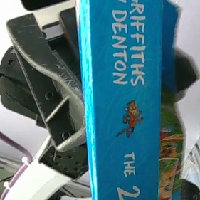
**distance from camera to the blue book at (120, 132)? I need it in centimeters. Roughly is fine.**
8 centimeters

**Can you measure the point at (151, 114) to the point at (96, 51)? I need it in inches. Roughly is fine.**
1 inch

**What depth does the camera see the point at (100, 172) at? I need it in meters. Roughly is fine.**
0.08 meters

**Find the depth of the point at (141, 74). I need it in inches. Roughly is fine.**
3 inches

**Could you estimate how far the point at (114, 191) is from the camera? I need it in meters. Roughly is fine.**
0.08 meters

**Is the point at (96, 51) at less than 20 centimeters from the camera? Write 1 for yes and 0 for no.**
1

